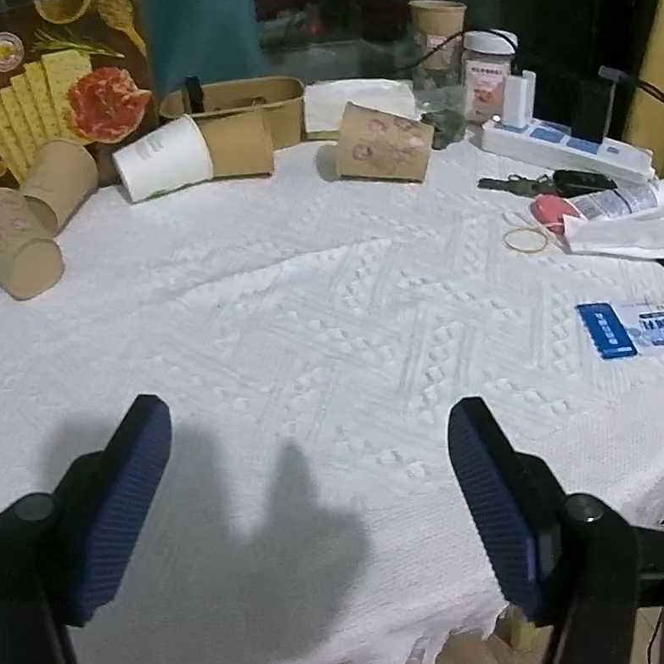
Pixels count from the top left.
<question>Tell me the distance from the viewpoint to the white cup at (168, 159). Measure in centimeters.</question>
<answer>~47.8 cm</answer>
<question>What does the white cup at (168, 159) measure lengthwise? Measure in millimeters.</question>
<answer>~87 mm</answer>
